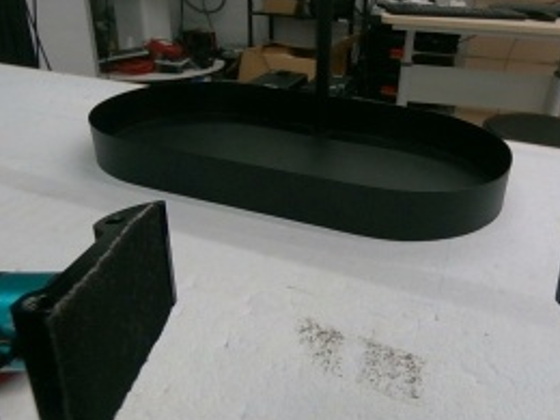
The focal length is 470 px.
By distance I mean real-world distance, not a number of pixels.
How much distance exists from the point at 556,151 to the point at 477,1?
218.4 centimetres

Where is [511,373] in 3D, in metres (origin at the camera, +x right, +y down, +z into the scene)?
(0.085, 0.060, 0.165)

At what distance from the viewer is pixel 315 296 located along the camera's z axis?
0.21 m

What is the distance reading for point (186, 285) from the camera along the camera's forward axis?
0.704 feet

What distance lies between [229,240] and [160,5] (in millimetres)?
3204

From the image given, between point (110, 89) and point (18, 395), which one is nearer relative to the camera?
point (18, 395)

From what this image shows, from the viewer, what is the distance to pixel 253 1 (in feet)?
10.98

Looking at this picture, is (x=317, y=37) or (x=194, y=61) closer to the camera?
(x=317, y=37)

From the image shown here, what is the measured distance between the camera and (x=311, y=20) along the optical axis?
3.13 metres

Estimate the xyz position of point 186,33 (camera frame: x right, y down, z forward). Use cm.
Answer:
(-64.2, -122.6, 328.9)

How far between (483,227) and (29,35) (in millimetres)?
1476

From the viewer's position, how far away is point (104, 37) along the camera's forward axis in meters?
3.01

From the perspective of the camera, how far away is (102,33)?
2.99 m

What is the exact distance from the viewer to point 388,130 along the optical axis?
373mm

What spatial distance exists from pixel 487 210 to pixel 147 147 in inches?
7.88

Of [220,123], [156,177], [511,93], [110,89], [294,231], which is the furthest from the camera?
[511,93]

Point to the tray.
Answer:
(302,169)

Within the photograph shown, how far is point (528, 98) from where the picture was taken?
1760 millimetres
